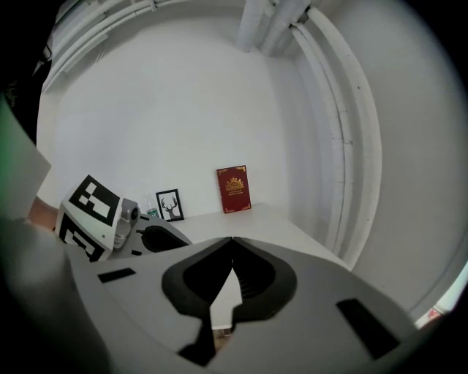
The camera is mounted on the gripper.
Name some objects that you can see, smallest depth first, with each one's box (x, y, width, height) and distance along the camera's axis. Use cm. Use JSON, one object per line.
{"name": "clear glass bottle", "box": [143, 194, 16, 24], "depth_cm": 53.2}
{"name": "dark red book", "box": [216, 165, 35, 48], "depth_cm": 66.2}

